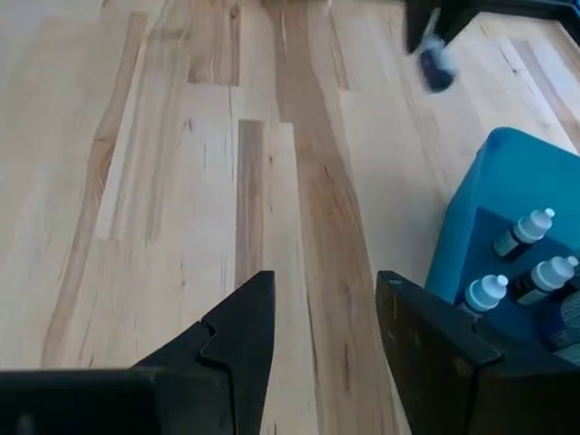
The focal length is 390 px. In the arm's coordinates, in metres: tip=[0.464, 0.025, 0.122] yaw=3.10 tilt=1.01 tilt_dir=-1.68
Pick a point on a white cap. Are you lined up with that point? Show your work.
White cap: pixel (486, 291)
Where the gripper would land if lowered vertically: (287, 394)
Gap right in the image ≈ 0.105 m
Gap up in the image ≈ 0.047 m
Image right, in the arm's axes = (cos(yaw), sin(yaw)) = (cos(3.10), sin(3.10)) = (-0.999, 0.042)
Image up, in the arm's axes = (-sin(yaw), cos(yaw)) = (-0.042, -0.999)
Move = gap right × image right + gap up × image up = 0.105 × (-0.999, 0.042) + 0.047 × (-0.042, -0.999) = (-0.107, -0.043) m
Target = tip + move = (0.464, 0.025) + (-0.107, -0.043) = (0.357, -0.018) m
Distance to move = √((-0.107)² + (-0.043)²) = 0.115 m
Lined up (within 0.02 m)? 0.115 ≥ 0.02, so no
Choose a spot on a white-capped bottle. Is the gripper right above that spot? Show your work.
White-capped bottle: pixel (529, 230)
Where the gripper would land if lowered vertically: (287, 394)
Gap right in the image ≈ 0.152 m
Gap up in the image ≈ 0.095 m
Image right, in the arm's axes = (cos(yaw), sin(yaw)) = (cos(3.10), sin(3.10)) = (-0.999, 0.042)
Image up, in the arm's axes = (-sin(yaw), cos(yaw)) = (-0.042, -0.999)
Move = gap right × image right + gap up × image up = 0.152 × (-0.999, 0.042) + 0.095 × (-0.042, -0.999) = (-0.156, -0.089) m
Target = tip + move = (0.464, 0.025) + (-0.156, -0.089) = (0.308, -0.064) m
Distance to move = √((-0.156)² + (-0.089)²) = 0.180 m
Lined up (within 0.02 m)? 0.180 ≥ 0.02, so no
